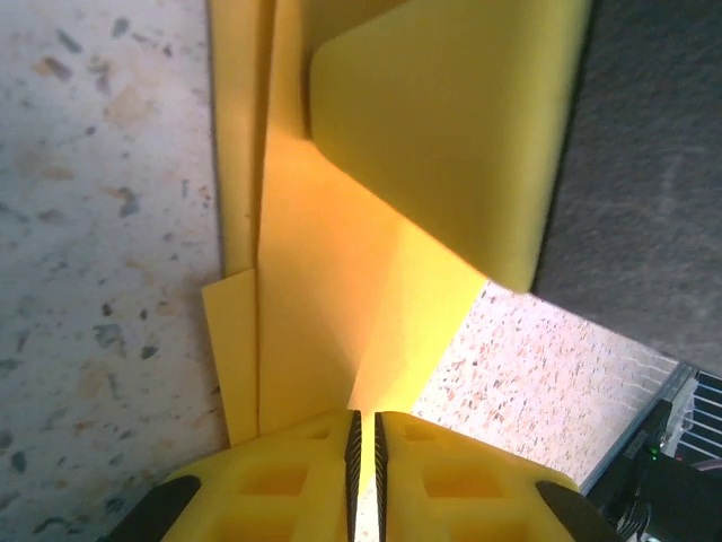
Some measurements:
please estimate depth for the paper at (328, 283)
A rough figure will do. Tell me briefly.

Depth: 9 cm.

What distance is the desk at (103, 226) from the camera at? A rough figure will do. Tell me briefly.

5 cm.

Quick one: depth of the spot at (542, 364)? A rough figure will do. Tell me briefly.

Roughly 17 cm.

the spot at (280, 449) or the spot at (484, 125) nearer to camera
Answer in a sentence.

I'd say the spot at (484, 125).

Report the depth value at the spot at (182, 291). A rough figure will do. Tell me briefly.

6 cm, roughly.

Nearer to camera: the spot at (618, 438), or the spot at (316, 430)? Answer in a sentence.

The spot at (316, 430) is the nearer one.

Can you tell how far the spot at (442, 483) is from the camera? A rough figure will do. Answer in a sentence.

Its depth is about 7 cm.

